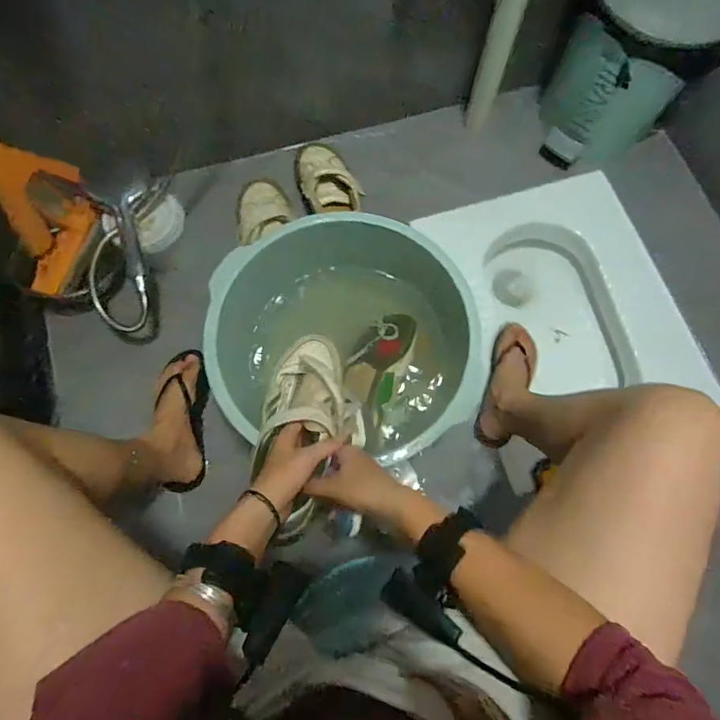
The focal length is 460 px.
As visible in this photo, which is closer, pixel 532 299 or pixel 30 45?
pixel 30 45

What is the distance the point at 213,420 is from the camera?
0.84 m

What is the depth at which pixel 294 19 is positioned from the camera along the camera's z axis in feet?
2.71

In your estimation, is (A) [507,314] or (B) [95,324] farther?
(A) [507,314]

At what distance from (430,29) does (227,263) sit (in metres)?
0.65

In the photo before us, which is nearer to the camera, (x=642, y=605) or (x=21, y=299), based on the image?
(x=642, y=605)

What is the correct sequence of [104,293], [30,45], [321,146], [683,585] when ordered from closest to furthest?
1. [683,585]
2. [30,45]
3. [104,293]
4. [321,146]

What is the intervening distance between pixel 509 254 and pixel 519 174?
0.630 ft

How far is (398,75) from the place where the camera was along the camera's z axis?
93.2cm

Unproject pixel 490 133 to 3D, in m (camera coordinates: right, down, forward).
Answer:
(0.293, -0.510, 0.993)

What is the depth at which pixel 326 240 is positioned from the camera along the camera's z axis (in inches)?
28.92

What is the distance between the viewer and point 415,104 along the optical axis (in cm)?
97.7

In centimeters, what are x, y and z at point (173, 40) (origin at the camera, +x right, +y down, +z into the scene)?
(-31.2, -53.7, 77.0)

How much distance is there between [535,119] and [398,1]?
1.193 ft

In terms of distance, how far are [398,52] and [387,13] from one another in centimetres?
7.1

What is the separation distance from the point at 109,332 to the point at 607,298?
97.5cm

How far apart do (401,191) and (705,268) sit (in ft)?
2.39

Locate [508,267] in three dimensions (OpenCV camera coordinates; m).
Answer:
(0.339, -0.211, 1.022)

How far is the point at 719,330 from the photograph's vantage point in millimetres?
977

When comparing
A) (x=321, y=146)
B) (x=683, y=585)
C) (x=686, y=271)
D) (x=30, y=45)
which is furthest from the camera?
(x=686, y=271)

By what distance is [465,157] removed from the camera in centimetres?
103.3

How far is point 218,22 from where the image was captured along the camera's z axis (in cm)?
78.1

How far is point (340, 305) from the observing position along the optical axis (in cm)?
79.2
